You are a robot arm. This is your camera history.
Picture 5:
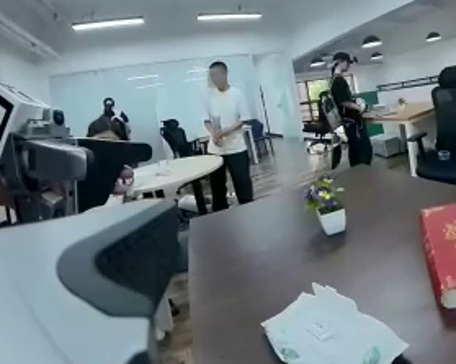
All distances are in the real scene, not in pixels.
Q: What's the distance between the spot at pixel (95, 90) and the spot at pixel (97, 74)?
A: Best guess: 0.36 m.
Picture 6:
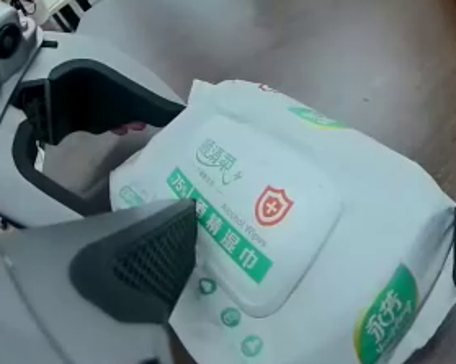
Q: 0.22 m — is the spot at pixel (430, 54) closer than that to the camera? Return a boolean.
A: True
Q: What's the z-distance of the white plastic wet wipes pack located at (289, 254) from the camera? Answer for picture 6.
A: Maybe 0.10 m.
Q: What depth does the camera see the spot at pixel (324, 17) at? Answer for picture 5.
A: The spot at pixel (324, 17) sits about 3.90 m away.
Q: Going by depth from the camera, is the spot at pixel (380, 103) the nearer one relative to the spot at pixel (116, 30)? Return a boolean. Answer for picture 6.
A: True
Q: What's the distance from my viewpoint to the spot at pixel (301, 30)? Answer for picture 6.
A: 0.20 m or so.
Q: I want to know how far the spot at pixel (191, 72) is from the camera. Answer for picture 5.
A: The spot at pixel (191, 72) sits about 5.59 m away.
